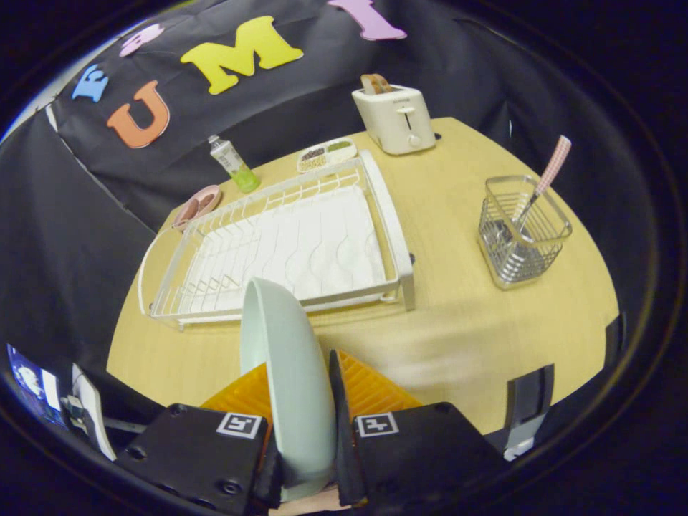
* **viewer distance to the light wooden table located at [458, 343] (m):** 0.196
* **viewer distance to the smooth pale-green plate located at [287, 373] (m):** 0.080
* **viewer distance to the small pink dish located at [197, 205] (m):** 0.647
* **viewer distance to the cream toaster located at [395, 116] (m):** 0.370
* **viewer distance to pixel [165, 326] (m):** 0.351
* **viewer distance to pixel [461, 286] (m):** 0.239
